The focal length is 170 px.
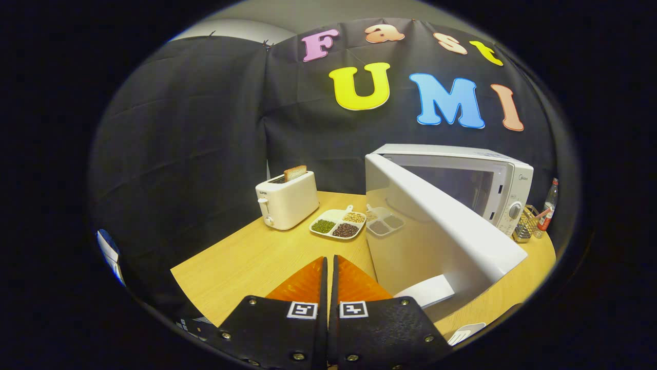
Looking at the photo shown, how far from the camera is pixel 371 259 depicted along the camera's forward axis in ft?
1.127

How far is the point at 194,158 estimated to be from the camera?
1.871 feet

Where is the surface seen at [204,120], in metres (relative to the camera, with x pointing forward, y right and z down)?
(0.559, -0.620, -0.393)

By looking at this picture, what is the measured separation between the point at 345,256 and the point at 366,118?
2.155 feet

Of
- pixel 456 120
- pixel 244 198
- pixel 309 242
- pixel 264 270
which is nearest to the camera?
pixel 264 270

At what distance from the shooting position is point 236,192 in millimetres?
797

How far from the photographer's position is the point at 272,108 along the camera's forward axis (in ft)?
2.680

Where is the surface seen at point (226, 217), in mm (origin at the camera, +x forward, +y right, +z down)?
(757, -566, 154)

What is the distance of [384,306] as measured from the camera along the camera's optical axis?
2.46 inches

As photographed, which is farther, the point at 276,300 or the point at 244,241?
the point at 244,241

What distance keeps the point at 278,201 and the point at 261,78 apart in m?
0.920

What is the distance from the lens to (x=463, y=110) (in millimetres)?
483

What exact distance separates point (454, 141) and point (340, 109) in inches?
21.85

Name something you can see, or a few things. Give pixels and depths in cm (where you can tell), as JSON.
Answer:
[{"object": "white divided plate", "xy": [337, 222], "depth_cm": 51.1}, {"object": "white toaster", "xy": [286, 202], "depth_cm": 48.1}, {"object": "red-capped bottle", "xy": [549, 204]}, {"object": "wire holder", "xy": [524, 225]}, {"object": "wooden table", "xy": [246, 262], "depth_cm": 35.3}, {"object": "white microwave", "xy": [508, 185]}]

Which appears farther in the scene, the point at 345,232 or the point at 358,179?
the point at 358,179

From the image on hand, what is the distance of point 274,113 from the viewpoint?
82.5 centimetres

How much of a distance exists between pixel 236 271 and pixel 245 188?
24.72 inches

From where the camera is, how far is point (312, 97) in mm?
738
